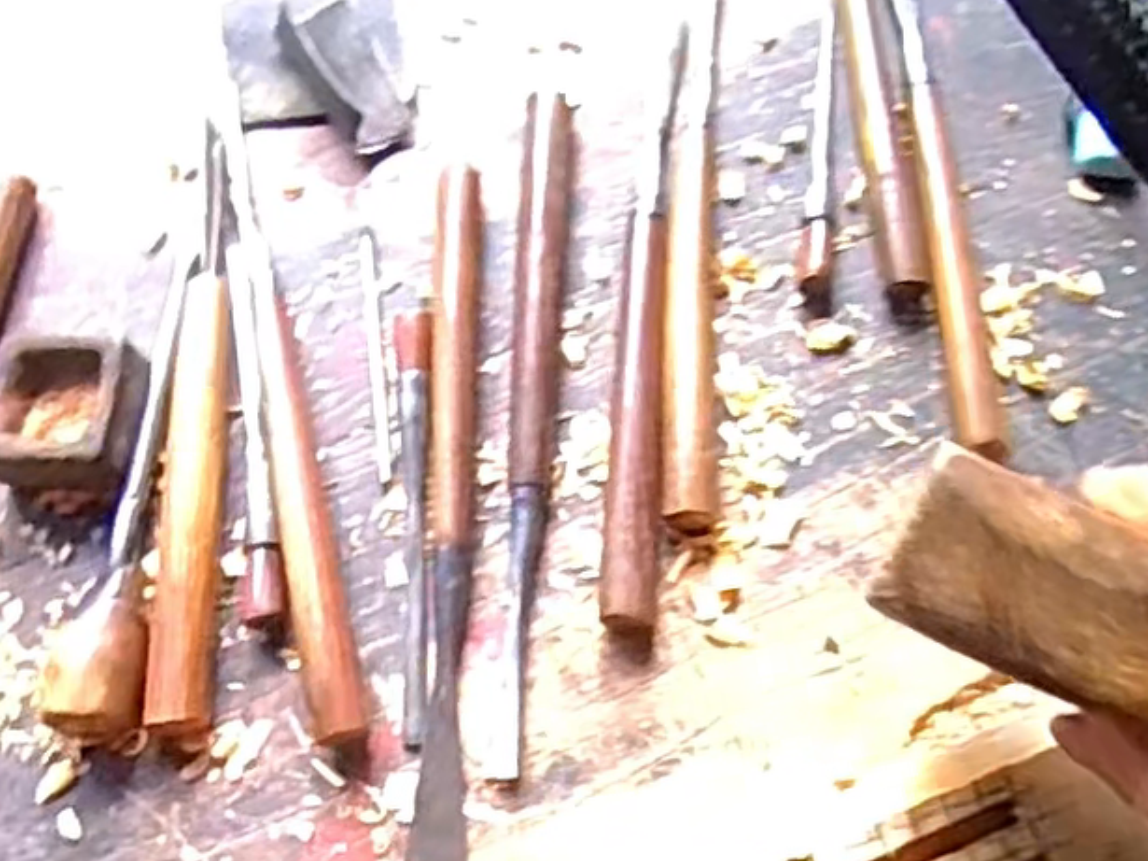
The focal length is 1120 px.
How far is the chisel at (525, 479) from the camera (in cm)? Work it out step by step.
Endpoints: (552, 90), (507, 788)
Actual size ≈ 24.4 cm
Apparent size = sqrt((552 - 507)^2 + (788 - 90)^2) = 699 px
Depth = focal length * actual size / apparent size = 1120 * 24.4 / 699 = 39.1 cm
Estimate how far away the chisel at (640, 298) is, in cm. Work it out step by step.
Endpoints: (678, 26), (644, 642)
Actual size ≈ 22.3 cm
Apparent size = sqrt((678 - 644)^2 + (642 - 26)^2) = 617 px
Depth = focal length * actual size / apparent size = 1120 * 22.3 / 617 = 40.5 cm
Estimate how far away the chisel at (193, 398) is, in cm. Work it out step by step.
Endpoints: (213, 124), (177, 755)
Actual size ≈ 21.8 cm
Apparent size = sqrt((213 - 177)^2 + (755 - 124)^2) = 632 px
Depth = focal length * actual size / apparent size = 1120 * 21.8 / 632 = 38.6 cm
